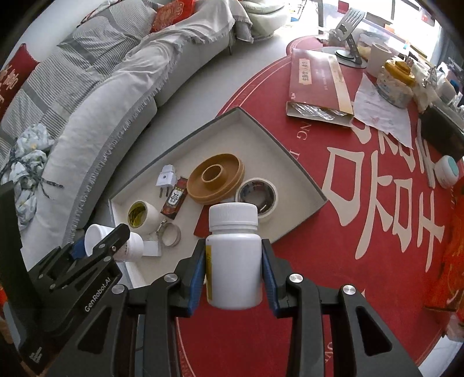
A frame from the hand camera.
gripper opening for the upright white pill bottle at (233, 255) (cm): 3.2
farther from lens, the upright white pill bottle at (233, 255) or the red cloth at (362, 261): red cloth
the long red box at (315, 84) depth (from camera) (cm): 27.6
